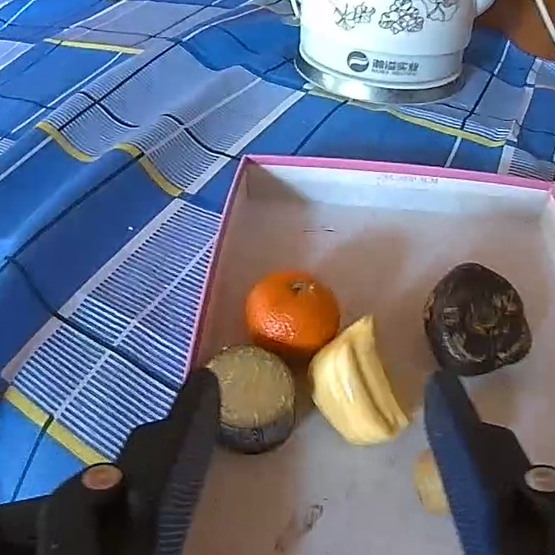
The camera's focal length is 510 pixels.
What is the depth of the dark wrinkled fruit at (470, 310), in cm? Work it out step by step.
Real size ≈ 4.9 cm
Edges: (455, 265), (492, 371)
Size in pixels = sqrt((492 - 455)^2 + (371 - 265)^2) = 112 px
Depth = focal length * real size / size in pixels = 510 * 4.9 / 112 = 22.3 cm
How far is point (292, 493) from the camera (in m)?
0.175
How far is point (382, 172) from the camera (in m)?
0.281
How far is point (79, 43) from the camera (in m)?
0.469
